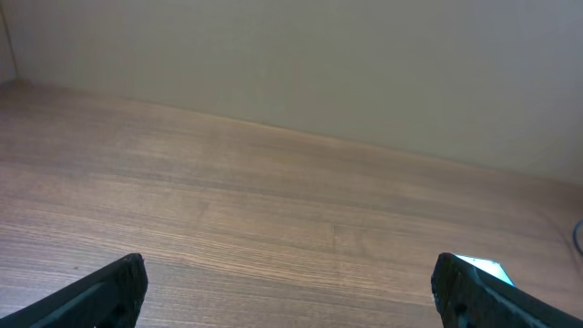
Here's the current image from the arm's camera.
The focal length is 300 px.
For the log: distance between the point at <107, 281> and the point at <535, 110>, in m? 0.758 m
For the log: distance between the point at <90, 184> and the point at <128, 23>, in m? 0.331 m
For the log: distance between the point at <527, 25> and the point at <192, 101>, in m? 0.633 m
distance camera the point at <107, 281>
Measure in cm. 7.5 cm
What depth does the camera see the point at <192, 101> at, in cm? 60.1 cm
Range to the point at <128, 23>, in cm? 53.0 cm
